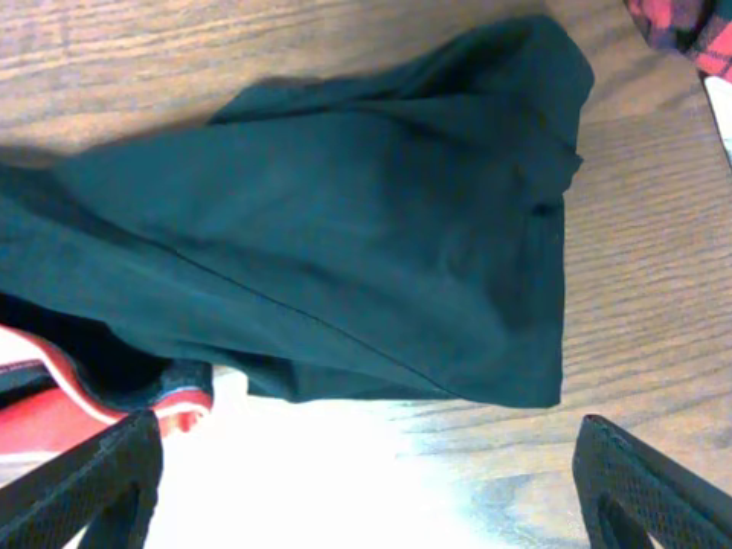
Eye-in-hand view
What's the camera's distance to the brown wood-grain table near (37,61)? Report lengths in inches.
Approximately 10.7 inches.
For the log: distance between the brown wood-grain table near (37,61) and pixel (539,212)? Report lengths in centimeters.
Approximately 28.4 centimeters.
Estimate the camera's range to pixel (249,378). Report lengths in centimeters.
Approximately 25.2 centimeters.
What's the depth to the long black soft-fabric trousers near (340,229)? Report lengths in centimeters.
Approximately 23.0 centimeters.
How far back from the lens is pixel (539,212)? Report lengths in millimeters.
Approximately 249 millimeters.
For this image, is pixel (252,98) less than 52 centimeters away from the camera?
Yep.
